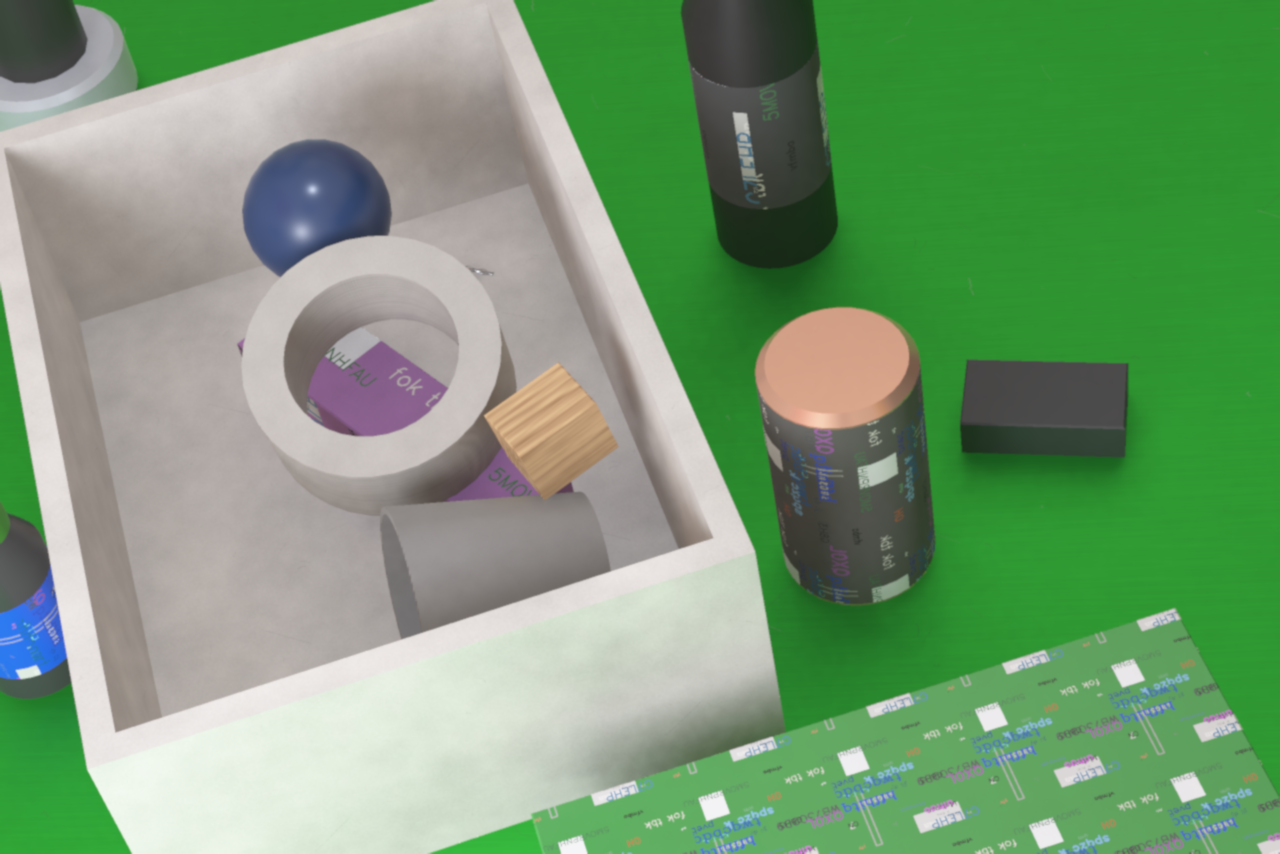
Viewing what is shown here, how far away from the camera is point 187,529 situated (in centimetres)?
116.4

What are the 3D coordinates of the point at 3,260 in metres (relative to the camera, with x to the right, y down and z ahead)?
(-0.283, -0.074, 1.128)

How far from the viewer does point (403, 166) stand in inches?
49.49

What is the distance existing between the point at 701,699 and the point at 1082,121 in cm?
41.3

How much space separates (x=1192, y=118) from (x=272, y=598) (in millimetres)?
509

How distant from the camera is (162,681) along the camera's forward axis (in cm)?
110.6

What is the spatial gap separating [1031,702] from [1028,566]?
12.4cm

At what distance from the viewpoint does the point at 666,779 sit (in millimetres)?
972

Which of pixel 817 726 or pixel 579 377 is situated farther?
pixel 579 377

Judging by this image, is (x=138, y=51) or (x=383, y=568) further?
(x=138, y=51)

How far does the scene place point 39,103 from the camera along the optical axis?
133.9cm

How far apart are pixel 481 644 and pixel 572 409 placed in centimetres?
12.9

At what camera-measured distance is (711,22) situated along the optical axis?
112.5cm

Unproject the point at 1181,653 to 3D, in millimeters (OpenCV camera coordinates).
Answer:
(209, 87, 977)

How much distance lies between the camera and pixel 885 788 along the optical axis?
37.60 inches

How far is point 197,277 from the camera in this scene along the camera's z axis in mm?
1268
